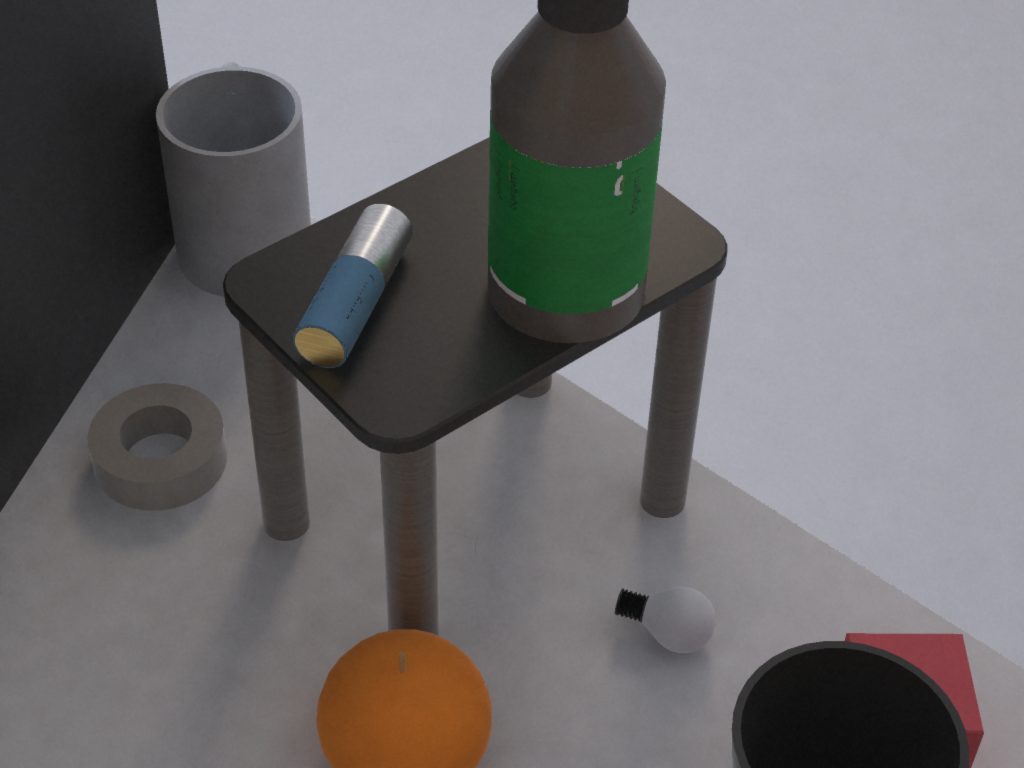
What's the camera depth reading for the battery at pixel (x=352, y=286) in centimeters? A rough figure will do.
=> Approx. 66 cm.
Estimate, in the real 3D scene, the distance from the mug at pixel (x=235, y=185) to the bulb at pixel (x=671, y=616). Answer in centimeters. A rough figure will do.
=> Approx. 29 cm.
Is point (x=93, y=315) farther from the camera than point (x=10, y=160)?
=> Yes.
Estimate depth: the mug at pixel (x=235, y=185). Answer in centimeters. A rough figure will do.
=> Approx. 85 cm.
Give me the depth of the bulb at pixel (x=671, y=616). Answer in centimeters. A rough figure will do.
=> Approx. 74 cm.
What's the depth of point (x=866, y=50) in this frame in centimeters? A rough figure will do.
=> Approx. 225 cm.
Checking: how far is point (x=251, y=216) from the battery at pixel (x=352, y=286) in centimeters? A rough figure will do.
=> Approx. 22 cm.
